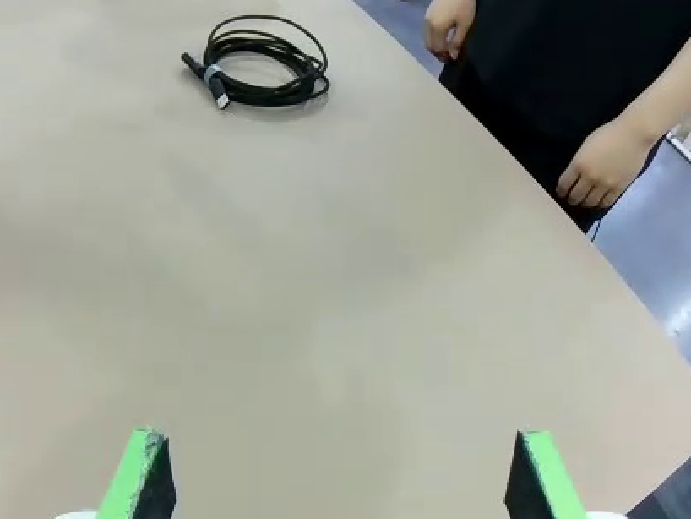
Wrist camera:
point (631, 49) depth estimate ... 0.74 m.
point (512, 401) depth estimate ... 0.44 m.
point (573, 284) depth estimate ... 0.55 m.
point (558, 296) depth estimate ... 0.53 m.
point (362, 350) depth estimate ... 0.44 m.
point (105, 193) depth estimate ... 0.48 m.
